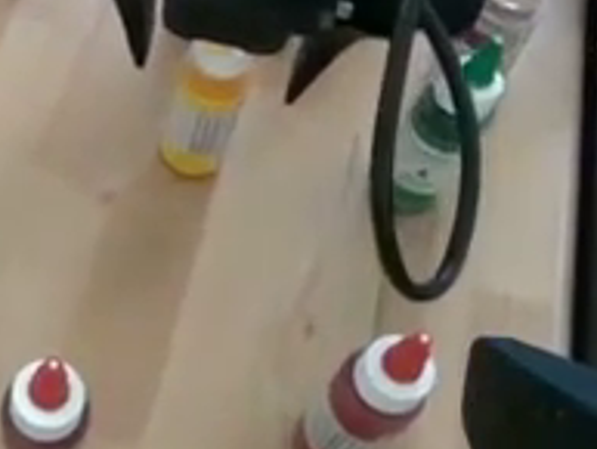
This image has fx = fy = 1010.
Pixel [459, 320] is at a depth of fifty-four centimetres.
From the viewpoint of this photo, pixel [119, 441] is forty-five centimetres away.
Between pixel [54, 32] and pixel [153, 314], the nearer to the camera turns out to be pixel [153, 314].
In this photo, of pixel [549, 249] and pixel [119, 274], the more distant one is pixel [549, 249].
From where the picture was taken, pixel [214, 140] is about fifty-two centimetres away.
